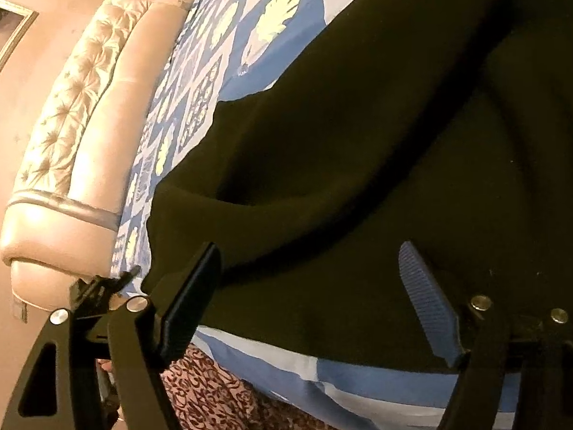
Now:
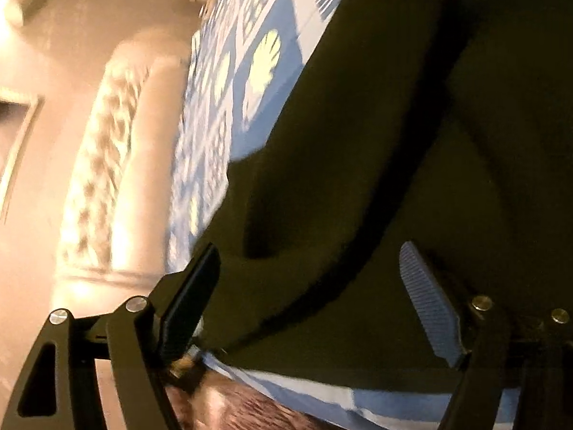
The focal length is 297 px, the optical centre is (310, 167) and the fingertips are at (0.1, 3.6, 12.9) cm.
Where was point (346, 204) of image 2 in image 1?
[353, 157]
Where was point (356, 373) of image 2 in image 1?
[323, 343]
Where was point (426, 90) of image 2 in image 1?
[458, 65]
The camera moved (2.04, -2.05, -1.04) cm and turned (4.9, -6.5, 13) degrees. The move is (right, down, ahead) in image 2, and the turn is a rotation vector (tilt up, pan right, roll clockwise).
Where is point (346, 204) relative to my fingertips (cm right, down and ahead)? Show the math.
Match in image 1: (353, 157)
Lens distortion: small
Without the rotation = (353, 157) rotated by (-4.9, 6.5, -13) degrees = (387, 169)
Shift in x = 387 - 346 = 41 px
Pixels from centre = 387 - 310 = 77 px
Depth = (focal length · move right - pixels from centre · move ahead) / shift = (297 · 2.04 - 77 · (-1.04)) / 41 = (605.88 - (-80.08)) / 41 = 685.96 / 41 = 16.7 cm
Right of the camera = (x - centre x) · depth / focal length = (346 - 310) · 16.7 / 297 = 2.0 cm
Down from the camera = (y - centre y) · depth / focal length = (204 - 167) · 16.7 / 297 = 2.1 cm
Offset = (right, down, depth) - fingertips = (2.0, 2.1, 16.7) - (0.1, 3.6, 12.9) = (1.9, -1.5, 3.8) cm
Is that point where the fingertips would close? no
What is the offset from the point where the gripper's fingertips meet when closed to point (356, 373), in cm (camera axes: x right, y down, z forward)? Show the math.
Match in image 1: (323, 343)
Lens distortion: large, but it has little effect on this depth
Without the rotation = (323, 343) rotated by (-4.9, 6.5, -13) degrees = (404, 371)
Shift in x = 404 - 356 = 48 px
Pixels from centre = 404 - 310 = 94 px
Depth = (focal length · move right - pixels from centre · move ahead) / shift = (297 · 2.04 - 94 · (-1.04)) / 48 = (605.88 - (-97.76)) / 48 = 703.64 / 48 = 14.7 cm
Right of the camera ≈ 2.8 cm
Down from the camera ≈ 12.5 cm
Offset = (right, down, depth) - fingertips = (2.8, 12.5, 14.7) - (0.1, 3.6, 12.9) = (2.7, 8.9, 1.8) cm
Is that point where the fingertips would close? no
